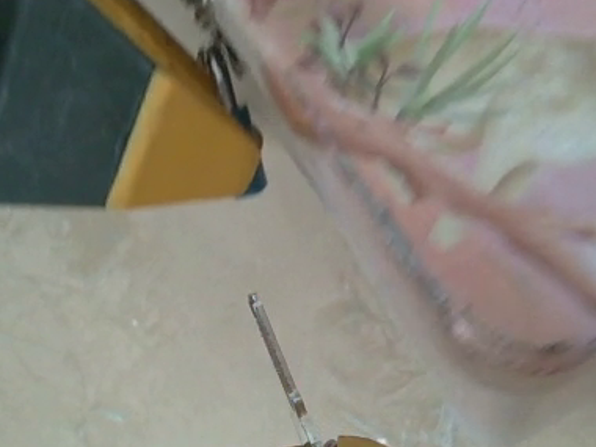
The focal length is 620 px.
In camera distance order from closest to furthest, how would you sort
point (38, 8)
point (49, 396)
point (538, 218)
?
point (538, 218)
point (38, 8)
point (49, 396)

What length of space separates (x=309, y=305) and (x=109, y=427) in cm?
10.7

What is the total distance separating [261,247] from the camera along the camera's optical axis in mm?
265

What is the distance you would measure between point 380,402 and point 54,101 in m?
0.146

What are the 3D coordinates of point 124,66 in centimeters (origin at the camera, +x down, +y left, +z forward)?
(-3.5, 3.9, 14.2)

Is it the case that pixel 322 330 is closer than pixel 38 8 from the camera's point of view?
No

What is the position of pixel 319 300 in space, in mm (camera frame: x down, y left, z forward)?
(31, -9, 244)

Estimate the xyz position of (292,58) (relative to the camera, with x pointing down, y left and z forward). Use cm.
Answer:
(-3.2, 0.1, 12.2)

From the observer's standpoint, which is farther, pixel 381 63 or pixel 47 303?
pixel 47 303

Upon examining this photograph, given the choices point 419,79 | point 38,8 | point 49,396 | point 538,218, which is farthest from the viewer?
point 49,396

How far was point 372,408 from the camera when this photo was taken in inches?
8.63

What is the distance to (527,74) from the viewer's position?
0.101 m

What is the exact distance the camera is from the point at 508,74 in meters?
0.103

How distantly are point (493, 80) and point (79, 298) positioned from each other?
0.826ft

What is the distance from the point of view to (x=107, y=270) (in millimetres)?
301

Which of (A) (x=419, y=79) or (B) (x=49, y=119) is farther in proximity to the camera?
(B) (x=49, y=119)

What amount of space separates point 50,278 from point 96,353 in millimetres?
55

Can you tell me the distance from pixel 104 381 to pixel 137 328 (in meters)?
0.028

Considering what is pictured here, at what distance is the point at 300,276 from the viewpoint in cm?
25.2

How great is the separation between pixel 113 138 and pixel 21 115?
0.021 meters

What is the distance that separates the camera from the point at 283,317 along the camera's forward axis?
0.249 meters

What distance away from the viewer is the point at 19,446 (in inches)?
11.38

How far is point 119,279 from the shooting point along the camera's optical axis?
11.63 inches
